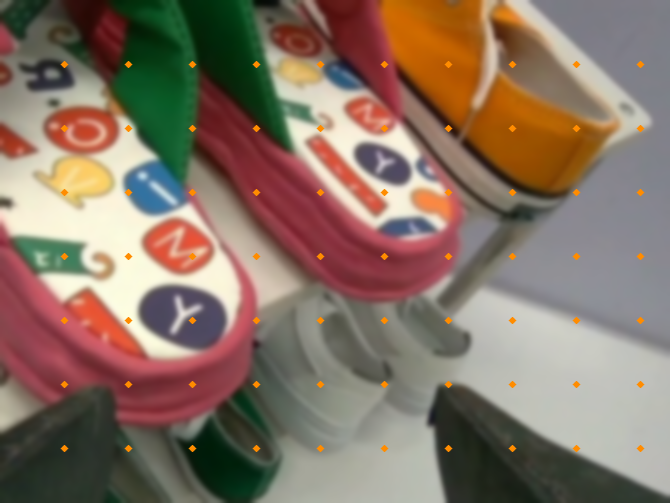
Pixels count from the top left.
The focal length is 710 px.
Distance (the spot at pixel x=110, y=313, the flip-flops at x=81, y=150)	6.8 cm.
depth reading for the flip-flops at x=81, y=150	23.8 cm.
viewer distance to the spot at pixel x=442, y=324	60.6 cm.
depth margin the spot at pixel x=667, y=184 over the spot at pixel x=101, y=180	51.5 cm.
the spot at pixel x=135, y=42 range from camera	26.6 cm.
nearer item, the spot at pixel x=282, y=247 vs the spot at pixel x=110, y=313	The spot at pixel x=110, y=313.
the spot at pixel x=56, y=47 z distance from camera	27.2 cm.
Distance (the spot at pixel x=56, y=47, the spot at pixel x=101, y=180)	7.3 cm.
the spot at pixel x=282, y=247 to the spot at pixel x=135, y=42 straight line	9.6 cm.
